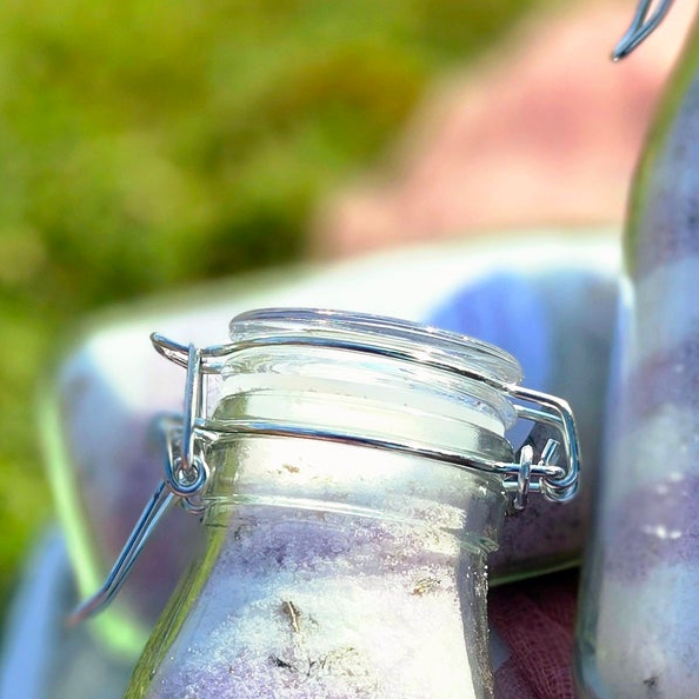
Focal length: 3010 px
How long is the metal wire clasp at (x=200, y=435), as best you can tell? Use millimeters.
about 68 mm
